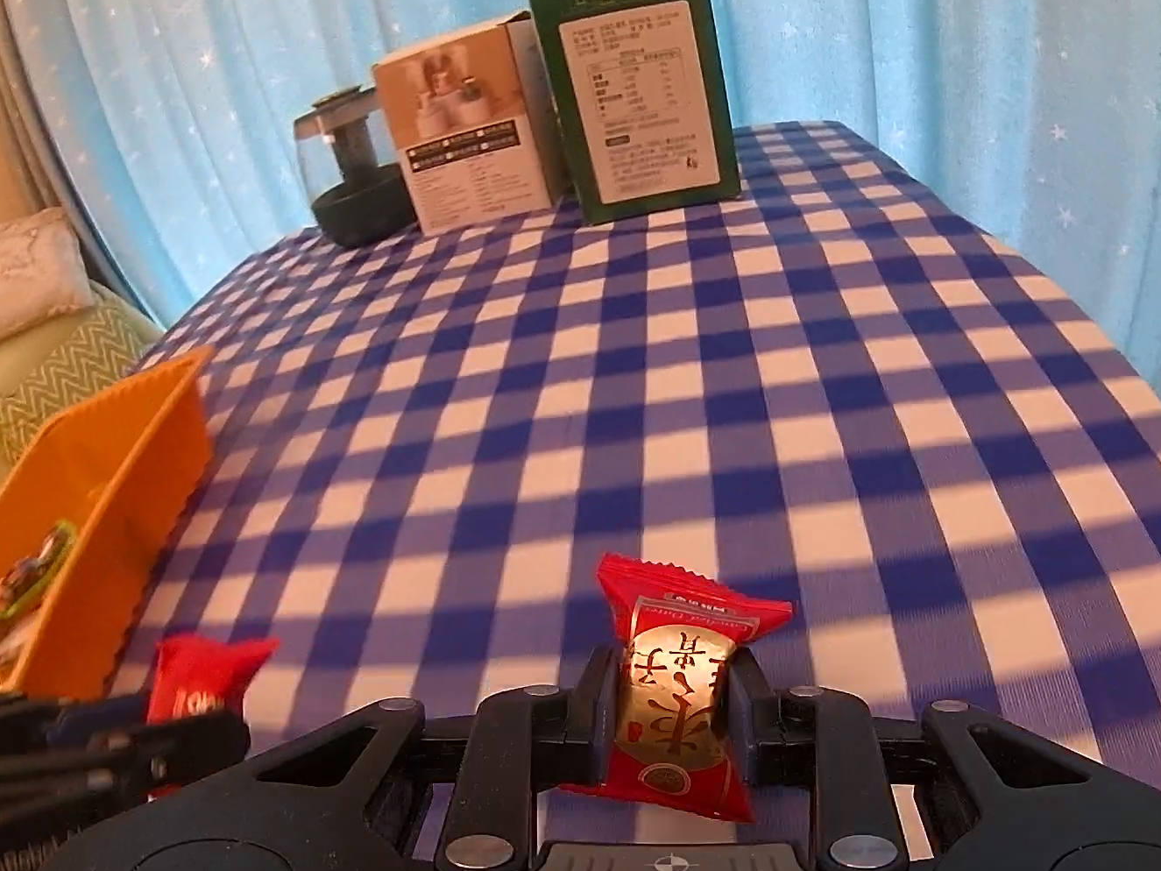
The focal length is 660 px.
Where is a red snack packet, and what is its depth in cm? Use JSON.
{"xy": [679, 625], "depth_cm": 13.8}
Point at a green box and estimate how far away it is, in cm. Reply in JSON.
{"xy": [626, 35], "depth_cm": 38.6}
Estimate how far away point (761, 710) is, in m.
0.10
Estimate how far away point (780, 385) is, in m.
0.31
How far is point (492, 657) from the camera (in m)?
0.23
